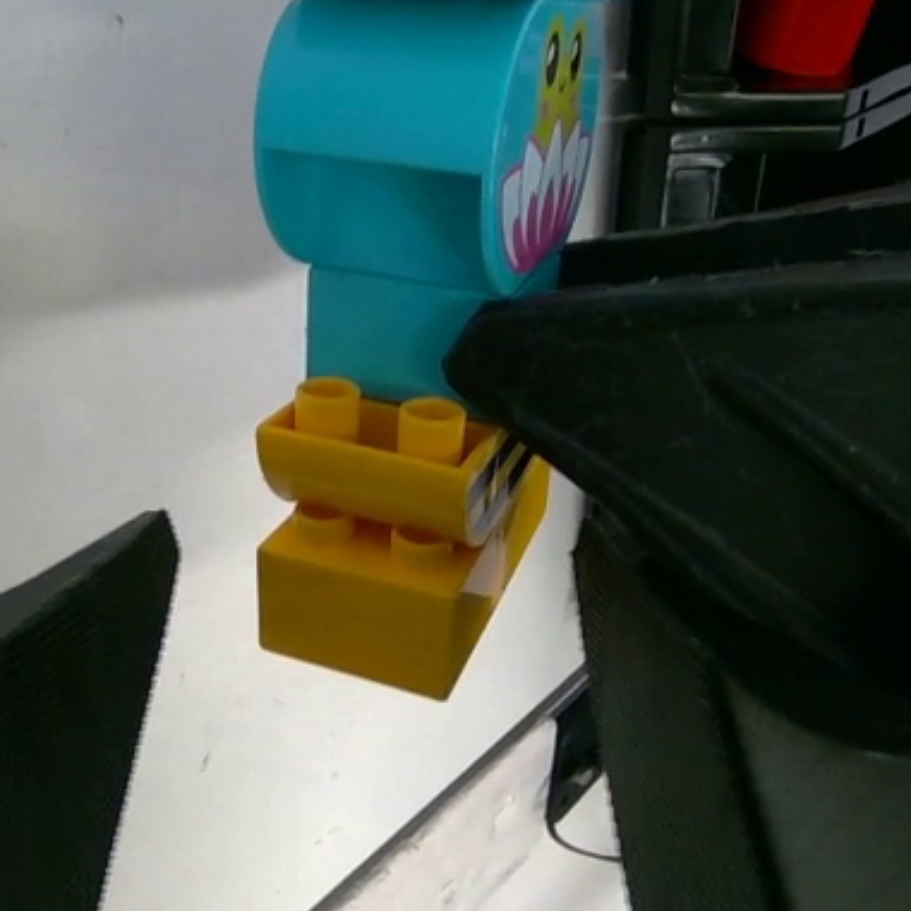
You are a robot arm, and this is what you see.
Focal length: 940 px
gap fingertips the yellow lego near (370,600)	17 mm
